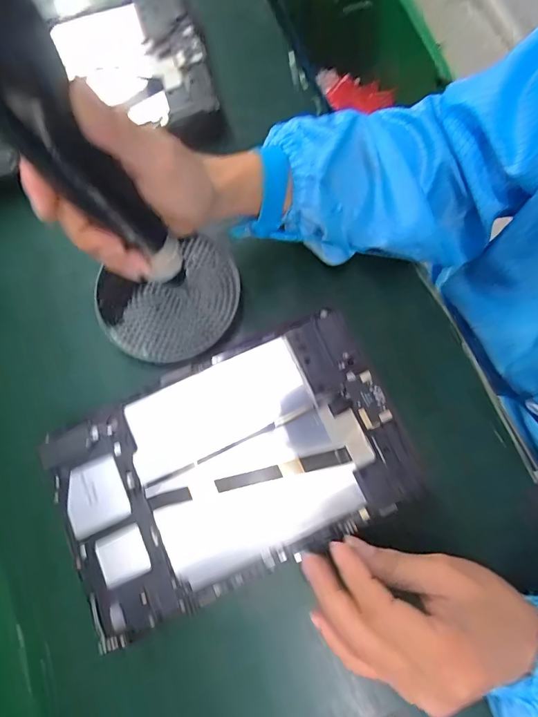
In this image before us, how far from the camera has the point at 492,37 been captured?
51.72 inches

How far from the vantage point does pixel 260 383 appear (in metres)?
0.315

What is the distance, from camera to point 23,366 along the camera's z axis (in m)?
0.364

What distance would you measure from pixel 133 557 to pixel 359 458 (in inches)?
6.69

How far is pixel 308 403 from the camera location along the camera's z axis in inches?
12.15

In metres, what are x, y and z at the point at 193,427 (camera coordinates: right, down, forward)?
(-0.055, 0.051, 0.310)

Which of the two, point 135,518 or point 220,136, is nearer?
point 135,518

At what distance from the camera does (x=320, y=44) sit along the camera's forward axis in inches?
26.61

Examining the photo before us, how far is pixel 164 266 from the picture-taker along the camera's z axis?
0.927ft

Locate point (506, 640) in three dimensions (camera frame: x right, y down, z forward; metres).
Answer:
(0.123, 0.146, 0.217)

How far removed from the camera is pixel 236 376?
318mm

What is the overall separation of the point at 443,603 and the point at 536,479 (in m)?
0.147

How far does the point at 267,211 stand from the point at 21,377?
253 mm

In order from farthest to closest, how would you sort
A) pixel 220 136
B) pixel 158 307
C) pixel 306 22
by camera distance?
pixel 306 22
pixel 220 136
pixel 158 307

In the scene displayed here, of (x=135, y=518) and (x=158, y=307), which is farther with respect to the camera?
(x=158, y=307)

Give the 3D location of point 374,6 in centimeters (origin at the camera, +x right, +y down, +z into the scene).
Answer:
(16.7, -55.7, 66.4)

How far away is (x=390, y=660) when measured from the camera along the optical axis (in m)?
0.218

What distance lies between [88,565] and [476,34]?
1699 mm

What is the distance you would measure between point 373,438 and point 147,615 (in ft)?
0.628

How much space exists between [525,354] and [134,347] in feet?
0.987

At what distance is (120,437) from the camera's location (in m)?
0.307

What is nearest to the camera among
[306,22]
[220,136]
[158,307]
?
[158,307]

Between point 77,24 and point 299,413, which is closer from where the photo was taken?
point 299,413
